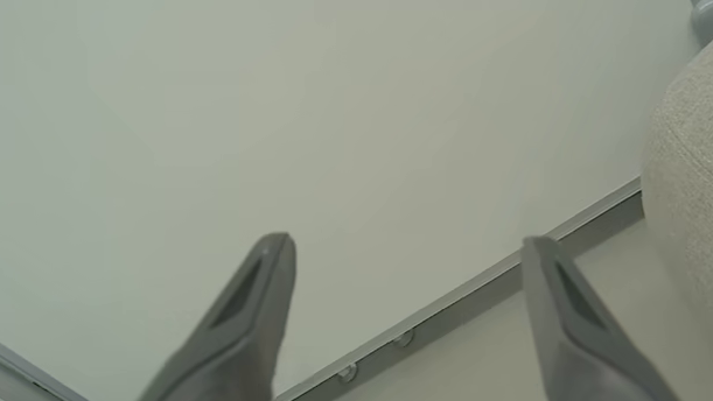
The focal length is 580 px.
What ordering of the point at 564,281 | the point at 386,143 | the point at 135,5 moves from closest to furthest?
the point at 564,281, the point at 135,5, the point at 386,143

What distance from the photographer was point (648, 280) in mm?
670

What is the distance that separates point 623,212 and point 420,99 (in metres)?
0.347

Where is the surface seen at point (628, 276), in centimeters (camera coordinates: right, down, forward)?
(33.8, 9.5, 69.2)

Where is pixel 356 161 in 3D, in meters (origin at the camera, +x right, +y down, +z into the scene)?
(0.001, -0.046, 0.682)

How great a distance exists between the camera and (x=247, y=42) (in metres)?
0.612

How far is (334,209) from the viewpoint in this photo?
714 mm

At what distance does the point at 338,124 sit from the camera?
65.9 cm

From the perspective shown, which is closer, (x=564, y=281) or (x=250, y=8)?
(x=564, y=281)

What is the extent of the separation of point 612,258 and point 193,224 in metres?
0.538

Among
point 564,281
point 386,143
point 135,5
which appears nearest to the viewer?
point 564,281

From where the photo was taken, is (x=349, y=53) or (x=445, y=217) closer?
(x=349, y=53)

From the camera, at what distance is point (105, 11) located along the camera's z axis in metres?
0.591

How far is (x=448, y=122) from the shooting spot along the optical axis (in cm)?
65.9

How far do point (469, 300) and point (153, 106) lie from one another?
1.699 feet

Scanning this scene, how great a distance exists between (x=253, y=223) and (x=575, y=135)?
405 millimetres

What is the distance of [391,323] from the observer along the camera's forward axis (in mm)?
806

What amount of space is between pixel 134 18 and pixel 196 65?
0.075m

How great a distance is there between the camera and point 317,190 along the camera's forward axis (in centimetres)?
70.0

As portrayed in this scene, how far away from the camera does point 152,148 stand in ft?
2.195

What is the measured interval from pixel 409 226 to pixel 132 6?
398 mm

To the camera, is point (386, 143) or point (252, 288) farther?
point (386, 143)

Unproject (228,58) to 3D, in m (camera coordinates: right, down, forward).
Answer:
(-0.136, -0.151, 0.620)
